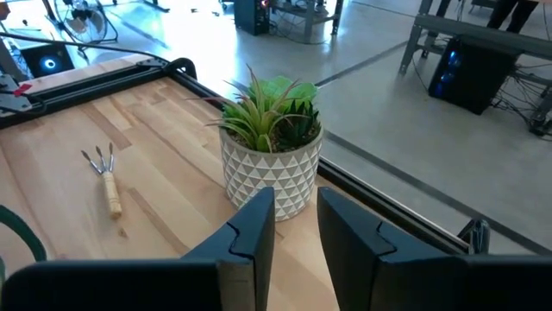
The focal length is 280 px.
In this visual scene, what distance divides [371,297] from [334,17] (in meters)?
3.874

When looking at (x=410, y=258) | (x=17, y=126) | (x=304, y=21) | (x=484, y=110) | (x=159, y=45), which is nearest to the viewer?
(x=410, y=258)

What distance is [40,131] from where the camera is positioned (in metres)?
0.511

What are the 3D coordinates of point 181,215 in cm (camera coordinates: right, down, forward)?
(-12.9, 8.7, 38.8)

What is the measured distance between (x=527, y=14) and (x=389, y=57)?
1188 millimetres

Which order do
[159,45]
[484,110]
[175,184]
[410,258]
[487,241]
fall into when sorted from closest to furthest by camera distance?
[410,258], [487,241], [175,184], [484,110], [159,45]

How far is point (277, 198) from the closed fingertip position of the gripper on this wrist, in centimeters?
24.3

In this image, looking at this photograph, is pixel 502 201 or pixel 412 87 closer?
pixel 502 201

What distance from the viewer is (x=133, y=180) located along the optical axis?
433 millimetres

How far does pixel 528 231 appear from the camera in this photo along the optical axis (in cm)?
147.1

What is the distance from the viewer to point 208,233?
369mm

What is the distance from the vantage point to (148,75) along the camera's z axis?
671mm

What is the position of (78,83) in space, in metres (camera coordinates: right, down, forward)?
(-0.434, -0.153, 0.614)

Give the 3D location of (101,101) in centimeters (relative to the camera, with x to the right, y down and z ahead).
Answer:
(-37.2, -10.9, 59.7)

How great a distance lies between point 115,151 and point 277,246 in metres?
0.326

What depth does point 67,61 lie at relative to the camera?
184.6cm

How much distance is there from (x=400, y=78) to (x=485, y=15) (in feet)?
4.978

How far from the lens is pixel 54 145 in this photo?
0.484 metres

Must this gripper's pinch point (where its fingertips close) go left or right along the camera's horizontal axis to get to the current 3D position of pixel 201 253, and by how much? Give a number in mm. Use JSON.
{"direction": "left", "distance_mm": 26}

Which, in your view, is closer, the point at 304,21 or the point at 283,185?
the point at 283,185

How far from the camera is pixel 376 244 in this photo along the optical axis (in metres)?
0.064

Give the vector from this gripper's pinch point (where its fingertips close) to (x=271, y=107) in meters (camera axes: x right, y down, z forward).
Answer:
(-0.014, -0.067, 0.193)

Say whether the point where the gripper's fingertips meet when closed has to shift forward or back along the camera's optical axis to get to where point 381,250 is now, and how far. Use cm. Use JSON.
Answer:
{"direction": "back", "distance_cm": 4.8}

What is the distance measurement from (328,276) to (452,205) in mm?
1560

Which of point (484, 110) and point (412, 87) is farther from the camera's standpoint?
point (412, 87)

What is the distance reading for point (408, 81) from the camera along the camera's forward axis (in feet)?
8.855

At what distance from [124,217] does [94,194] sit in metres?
0.070
